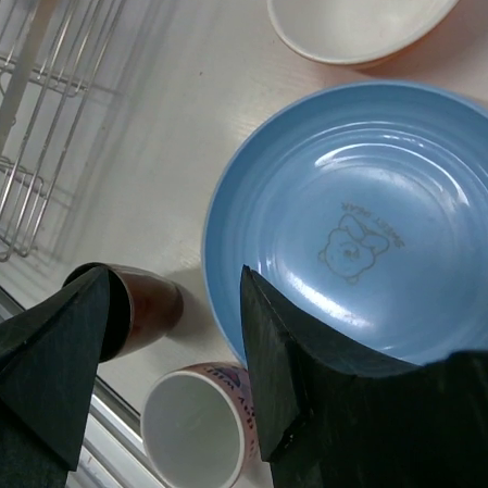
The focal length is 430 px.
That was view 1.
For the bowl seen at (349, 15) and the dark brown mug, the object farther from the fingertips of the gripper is the bowl.
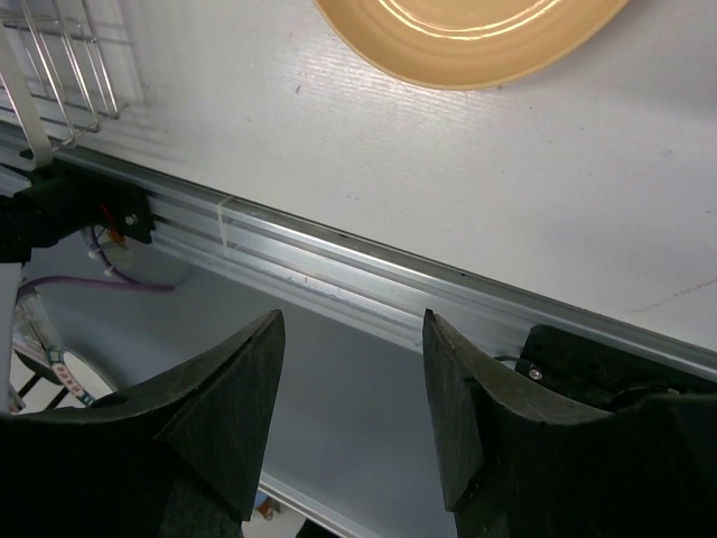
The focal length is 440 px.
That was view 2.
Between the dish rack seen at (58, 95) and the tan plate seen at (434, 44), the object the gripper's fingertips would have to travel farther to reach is the dish rack.
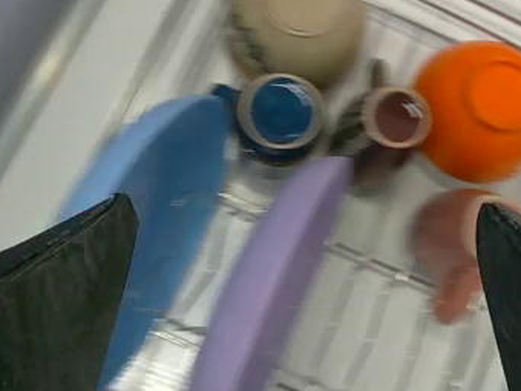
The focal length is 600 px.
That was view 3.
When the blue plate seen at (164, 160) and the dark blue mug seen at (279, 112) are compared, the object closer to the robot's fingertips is the blue plate.
